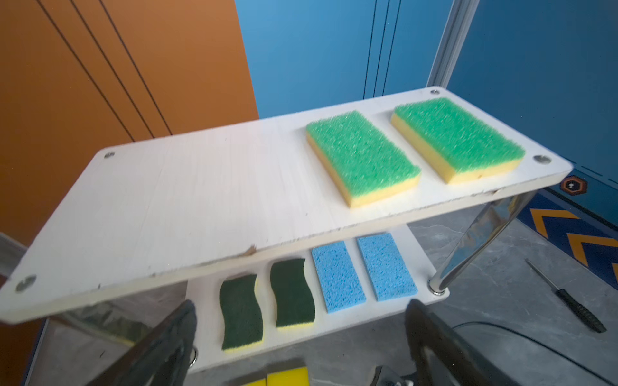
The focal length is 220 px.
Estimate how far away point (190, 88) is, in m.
0.450
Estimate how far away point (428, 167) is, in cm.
21.9
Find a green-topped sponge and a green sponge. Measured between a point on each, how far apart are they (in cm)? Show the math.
Green-topped sponge: pixel (462, 146), depth: about 20.5 cm
Green sponge: pixel (290, 288), depth: about 40.6 cm
Difference across the image: about 27.4 cm
Depth difference = 40.6 - 20.5 = 20.1 cm
Total distance = sqrt(difference across the image^2 + depth difference^2) = sqrt(27.4^2 + 20.1^2) = 34.0 cm
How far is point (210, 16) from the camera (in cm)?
39.5
